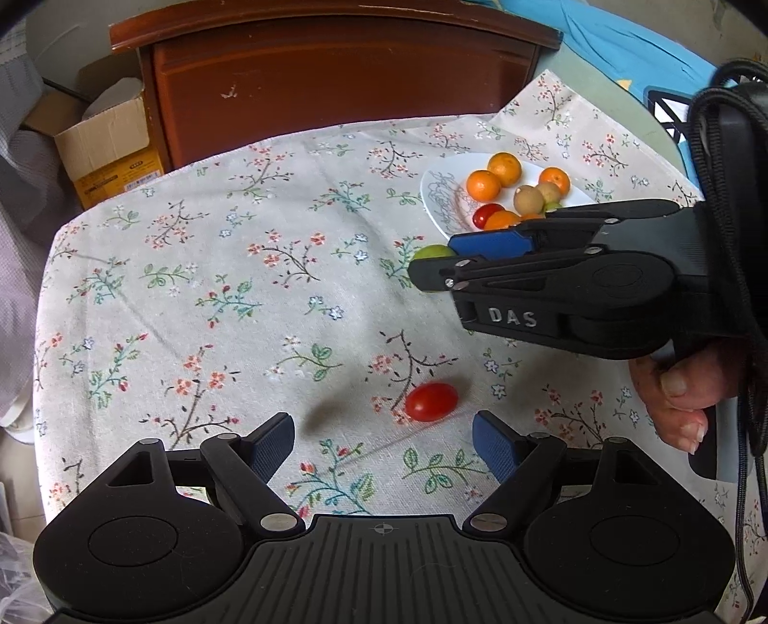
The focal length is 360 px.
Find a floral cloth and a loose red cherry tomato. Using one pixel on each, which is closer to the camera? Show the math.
Floral cloth: at (231, 269), depth ~ 22.2 cm
Loose red cherry tomato: at (431, 402), depth ~ 16.9 cm
Comparison: 16.9 < 22.2
Answer: loose red cherry tomato
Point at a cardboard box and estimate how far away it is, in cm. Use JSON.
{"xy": [103, 149], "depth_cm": 28.5}
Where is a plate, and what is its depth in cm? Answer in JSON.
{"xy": [439, 202], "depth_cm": 26.7}
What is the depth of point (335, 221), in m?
0.25
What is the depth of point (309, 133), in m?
0.31
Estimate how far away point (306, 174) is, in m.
0.29
